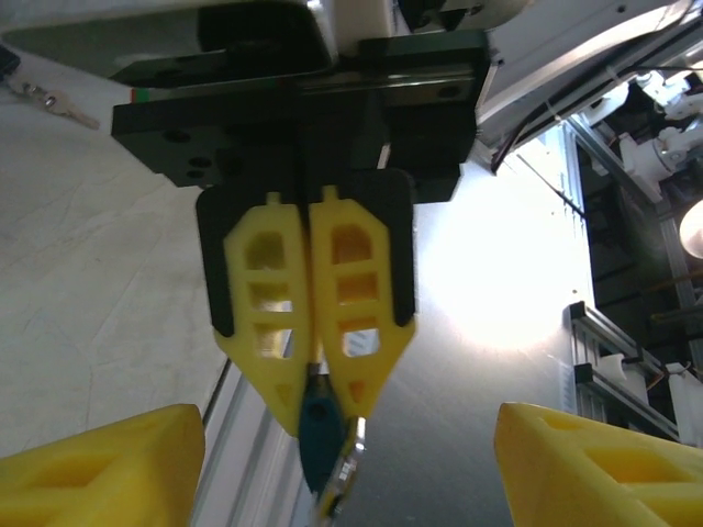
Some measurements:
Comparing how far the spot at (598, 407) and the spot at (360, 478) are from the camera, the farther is the spot at (598, 407).
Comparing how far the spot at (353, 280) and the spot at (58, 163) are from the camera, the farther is the spot at (58, 163).
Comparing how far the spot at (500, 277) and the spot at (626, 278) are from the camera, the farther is the spot at (626, 278).
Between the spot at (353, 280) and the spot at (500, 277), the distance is 566 mm.
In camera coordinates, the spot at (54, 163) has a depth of 321 mm.
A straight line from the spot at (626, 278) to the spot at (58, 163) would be 1801 mm long.
